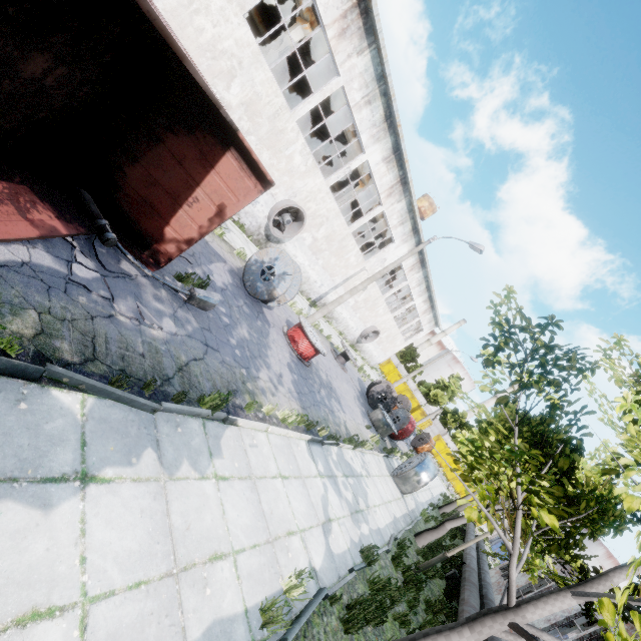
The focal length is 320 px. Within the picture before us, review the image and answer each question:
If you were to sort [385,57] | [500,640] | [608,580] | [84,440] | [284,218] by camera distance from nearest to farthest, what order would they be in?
[84,440] → [608,580] → [500,640] → [385,57] → [284,218]

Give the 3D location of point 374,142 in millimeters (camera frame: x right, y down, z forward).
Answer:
(2876, -9542, 17203)

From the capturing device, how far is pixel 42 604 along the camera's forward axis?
2.42 m

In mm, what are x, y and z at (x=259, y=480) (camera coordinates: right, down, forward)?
(-1097, 2891, 5801)

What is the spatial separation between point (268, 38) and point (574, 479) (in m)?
31.7

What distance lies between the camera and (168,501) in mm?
3885

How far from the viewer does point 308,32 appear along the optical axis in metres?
14.5

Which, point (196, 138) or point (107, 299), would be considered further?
point (196, 138)

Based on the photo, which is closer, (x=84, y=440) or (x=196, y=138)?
(x=84, y=440)

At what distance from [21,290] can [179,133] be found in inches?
141

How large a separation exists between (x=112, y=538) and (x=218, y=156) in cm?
589

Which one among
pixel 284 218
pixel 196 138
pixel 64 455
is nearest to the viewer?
pixel 64 455

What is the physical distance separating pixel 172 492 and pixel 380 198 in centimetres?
2006

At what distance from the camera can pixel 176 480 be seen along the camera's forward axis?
418cm

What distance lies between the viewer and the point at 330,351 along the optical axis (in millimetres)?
20906

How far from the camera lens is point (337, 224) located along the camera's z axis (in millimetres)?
20500

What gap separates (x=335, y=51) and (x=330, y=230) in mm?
9101

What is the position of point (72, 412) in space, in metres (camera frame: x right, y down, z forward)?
(-2.70, 1.00, 3.49)

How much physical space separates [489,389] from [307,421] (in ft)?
17.9

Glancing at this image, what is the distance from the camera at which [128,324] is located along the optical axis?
5125 mm

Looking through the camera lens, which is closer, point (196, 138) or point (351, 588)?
point (196, 138)

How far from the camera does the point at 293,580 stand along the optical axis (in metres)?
4.74

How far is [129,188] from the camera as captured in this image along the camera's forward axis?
231 inches
